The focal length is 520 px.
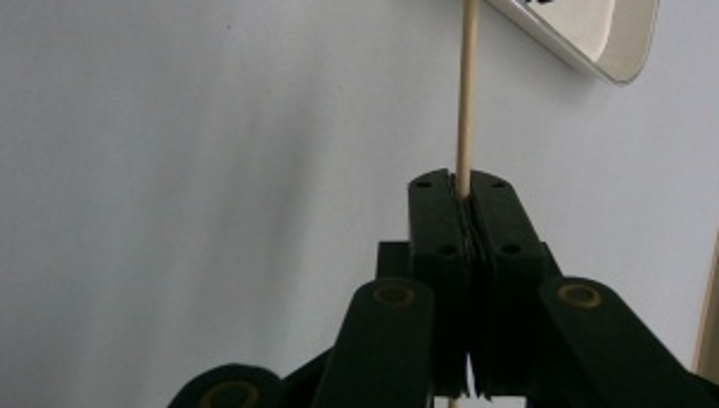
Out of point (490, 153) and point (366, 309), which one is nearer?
point (366, 309)

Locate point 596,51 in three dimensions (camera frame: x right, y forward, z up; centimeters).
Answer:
(10.4, 21.3, 6.7)

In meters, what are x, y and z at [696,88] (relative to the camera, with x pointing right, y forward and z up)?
(0.213, 0.302, 0.073)

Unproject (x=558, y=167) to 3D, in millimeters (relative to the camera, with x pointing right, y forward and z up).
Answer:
(85, 211, 16)

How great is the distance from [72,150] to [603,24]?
210mm

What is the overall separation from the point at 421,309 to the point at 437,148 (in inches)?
4.08

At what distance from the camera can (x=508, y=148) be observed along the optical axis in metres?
0.19

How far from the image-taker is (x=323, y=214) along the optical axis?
0.14 m

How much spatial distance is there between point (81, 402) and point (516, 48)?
165mm

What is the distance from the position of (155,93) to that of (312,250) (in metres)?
0.05

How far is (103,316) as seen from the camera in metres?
0.11

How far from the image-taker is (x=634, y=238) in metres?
0.27

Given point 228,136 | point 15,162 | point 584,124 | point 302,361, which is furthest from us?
point 584,124

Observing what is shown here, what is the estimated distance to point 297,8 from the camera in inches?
4.97

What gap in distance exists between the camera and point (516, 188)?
194 millimetres

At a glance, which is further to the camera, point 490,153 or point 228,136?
point 490,153

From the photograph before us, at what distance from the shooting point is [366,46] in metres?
0.14

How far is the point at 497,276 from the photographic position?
0.241ft

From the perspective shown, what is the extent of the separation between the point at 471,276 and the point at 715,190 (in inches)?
14.42

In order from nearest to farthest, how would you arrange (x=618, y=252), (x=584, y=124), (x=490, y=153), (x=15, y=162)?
(x=15, y=162) < (x=490, y=153) < (x=584, y=124) < (x=618, y=252)

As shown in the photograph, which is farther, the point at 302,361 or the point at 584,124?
the point at 584,124

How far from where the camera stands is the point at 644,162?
0.27 meters

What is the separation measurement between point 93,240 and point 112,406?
36 mm
